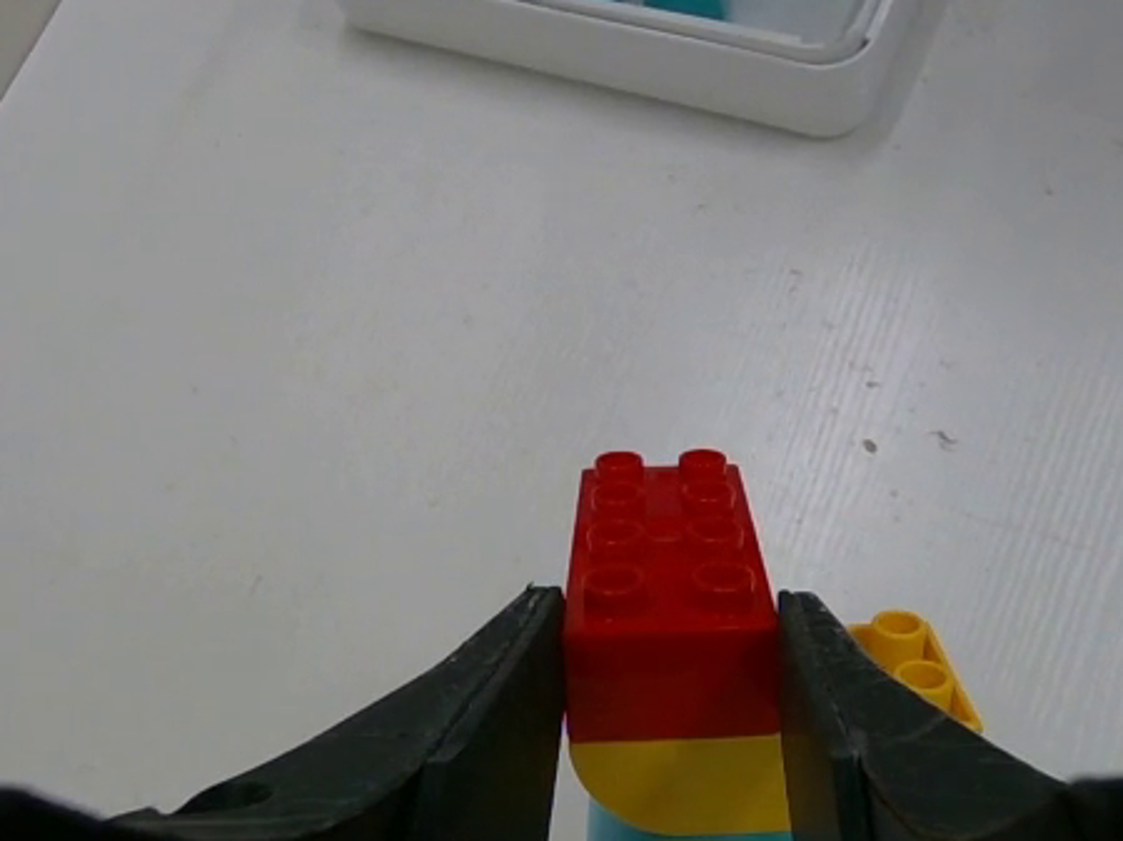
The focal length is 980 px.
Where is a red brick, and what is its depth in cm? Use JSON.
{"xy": [675, 570], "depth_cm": 15.3}
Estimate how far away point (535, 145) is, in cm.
42.9
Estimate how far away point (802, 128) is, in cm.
39.8
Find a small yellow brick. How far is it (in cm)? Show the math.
Location: (919, 662)
Edges: (876, 615), (982, 721)
Size in pixels = sqrt((982 - 876)**2 + (721 - 615)**2) = 150 px
Real size ~ 2.6 cm
Distance = focal length * real size / size in pixels = 980 * 2.6 / 150 = 17.0 cm
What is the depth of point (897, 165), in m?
0.393
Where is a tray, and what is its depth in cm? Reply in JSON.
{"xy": [647, 56], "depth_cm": 39.4}
